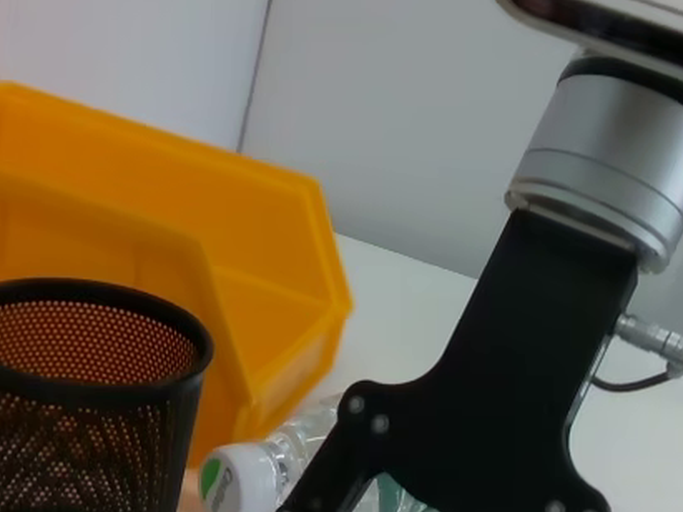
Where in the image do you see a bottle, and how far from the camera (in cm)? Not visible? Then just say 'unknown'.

(253, 476), 39.3 centimeters

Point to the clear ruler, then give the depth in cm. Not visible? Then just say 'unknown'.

unknown

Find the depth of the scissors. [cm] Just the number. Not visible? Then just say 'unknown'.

unknown

